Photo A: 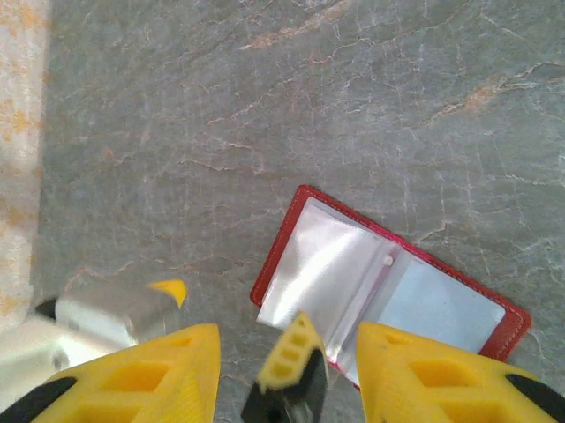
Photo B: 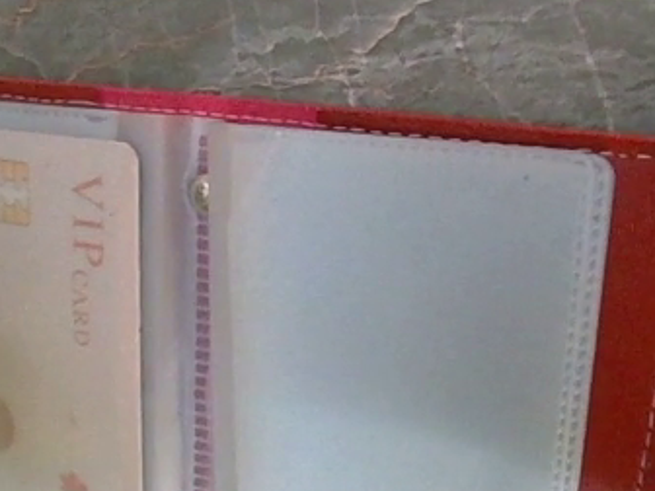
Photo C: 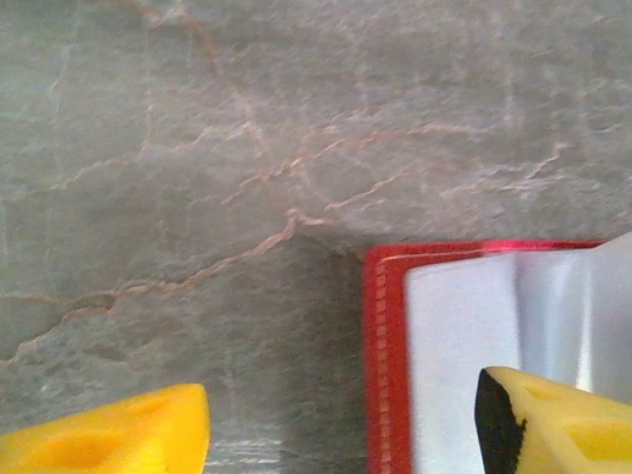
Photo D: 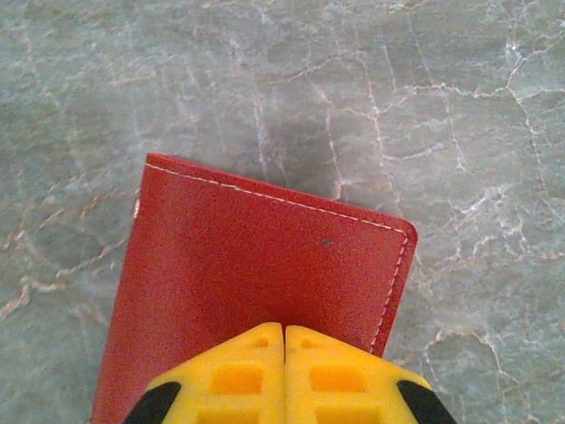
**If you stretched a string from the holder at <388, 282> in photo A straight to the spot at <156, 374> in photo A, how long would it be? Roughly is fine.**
0.18 metres

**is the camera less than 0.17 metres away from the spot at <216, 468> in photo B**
Yes

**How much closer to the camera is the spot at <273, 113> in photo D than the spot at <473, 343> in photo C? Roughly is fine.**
0.05 metres

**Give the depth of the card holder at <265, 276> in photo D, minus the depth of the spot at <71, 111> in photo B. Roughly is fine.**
-0.03 metres

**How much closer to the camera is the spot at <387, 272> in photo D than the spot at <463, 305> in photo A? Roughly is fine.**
0.09 metres

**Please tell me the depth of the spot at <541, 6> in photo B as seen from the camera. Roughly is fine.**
0.11 metres

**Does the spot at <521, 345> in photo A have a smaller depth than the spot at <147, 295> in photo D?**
No

